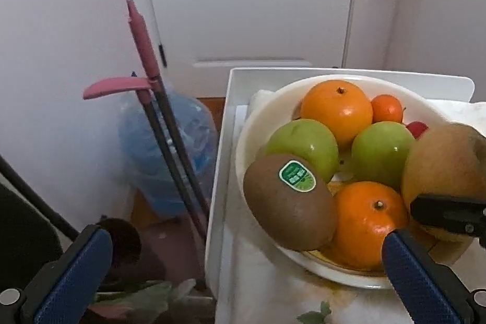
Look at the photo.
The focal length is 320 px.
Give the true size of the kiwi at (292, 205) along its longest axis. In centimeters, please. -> 6 centimeters
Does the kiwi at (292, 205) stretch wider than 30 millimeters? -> yes
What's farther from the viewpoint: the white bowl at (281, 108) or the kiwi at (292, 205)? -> the white bowl
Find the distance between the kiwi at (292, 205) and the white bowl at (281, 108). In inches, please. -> 5 inches
